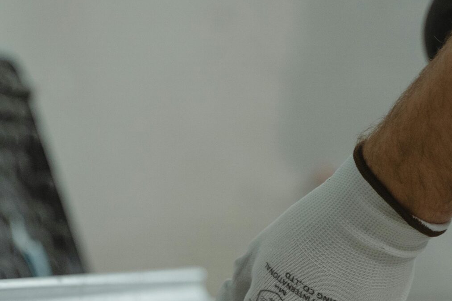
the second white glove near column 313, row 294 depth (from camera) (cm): 79
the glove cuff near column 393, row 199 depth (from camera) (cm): 77
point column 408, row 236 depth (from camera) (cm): 78
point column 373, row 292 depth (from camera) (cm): 79
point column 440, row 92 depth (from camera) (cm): 75
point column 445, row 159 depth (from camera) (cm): 75
